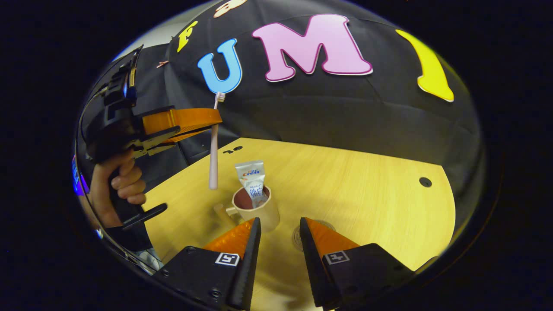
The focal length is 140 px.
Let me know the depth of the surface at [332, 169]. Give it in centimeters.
39.7
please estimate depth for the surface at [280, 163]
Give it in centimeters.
48.7
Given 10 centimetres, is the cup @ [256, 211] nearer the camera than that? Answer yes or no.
no
